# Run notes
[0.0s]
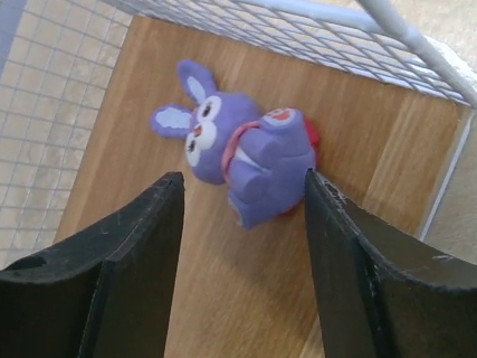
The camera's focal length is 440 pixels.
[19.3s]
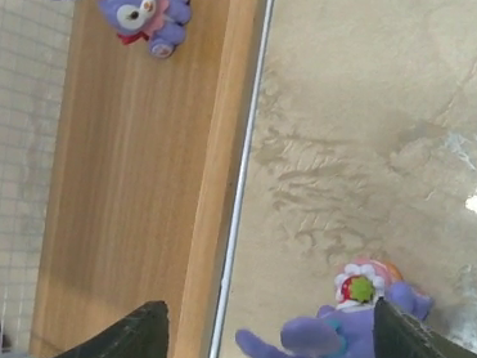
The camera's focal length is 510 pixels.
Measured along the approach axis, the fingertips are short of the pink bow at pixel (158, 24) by 20.3cm.
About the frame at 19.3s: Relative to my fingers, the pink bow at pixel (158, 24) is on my left.
